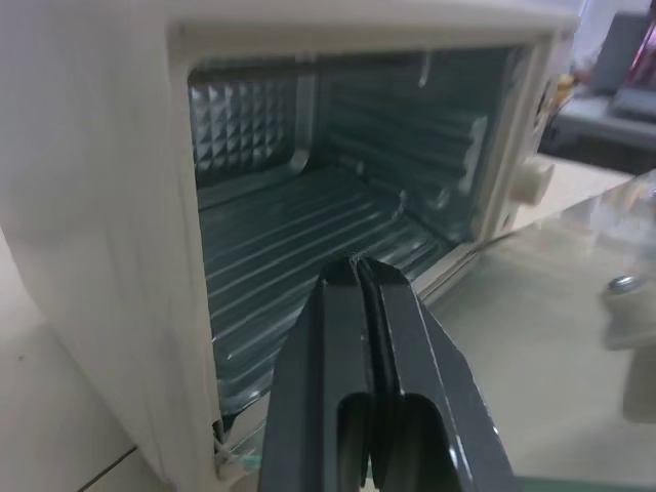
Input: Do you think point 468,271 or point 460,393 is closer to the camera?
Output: The nearer one is point 460,393.
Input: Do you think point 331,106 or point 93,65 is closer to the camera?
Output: The nearer one is point 93,65.
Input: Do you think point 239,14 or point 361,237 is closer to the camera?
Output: The nearer one is point 239,14.
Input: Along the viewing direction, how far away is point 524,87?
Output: Looks like 26.4 cm.
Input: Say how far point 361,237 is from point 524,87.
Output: My estimate is 15.4 cm.
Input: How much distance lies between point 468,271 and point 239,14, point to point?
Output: Estimated: 28.9 cm.
